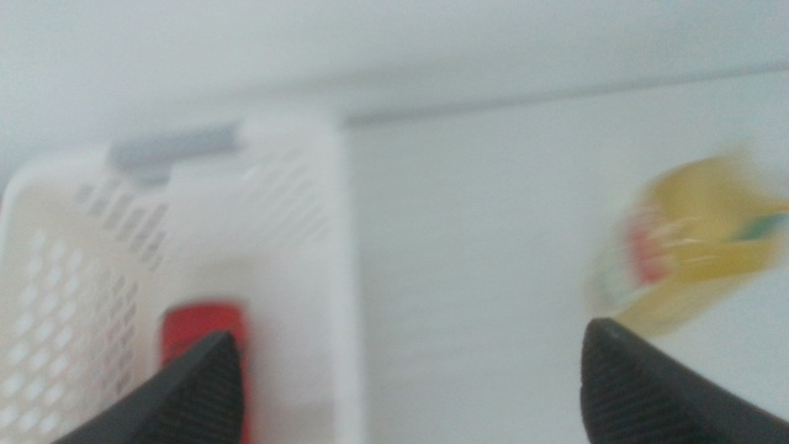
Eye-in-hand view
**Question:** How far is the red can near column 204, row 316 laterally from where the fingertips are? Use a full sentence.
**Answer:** The sideways correction needed to align the end effector with the red can near column 204, row 316 is 131 mm to the left.

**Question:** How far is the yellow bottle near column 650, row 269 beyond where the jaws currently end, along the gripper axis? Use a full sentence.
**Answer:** Along the tool axis, the yellow bottle near column 650, row 269 sits beyond the tool tip by 166 mm.

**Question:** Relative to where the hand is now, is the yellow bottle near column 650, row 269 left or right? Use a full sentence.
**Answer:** Measured against the claw, the yellow bottle near column 650, row 269 lies right.

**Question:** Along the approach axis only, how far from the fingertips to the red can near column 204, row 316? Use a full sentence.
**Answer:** Moving straight along its axis, the tool tip reaches the level of the red can near column 204, row 316 after 224 mm.

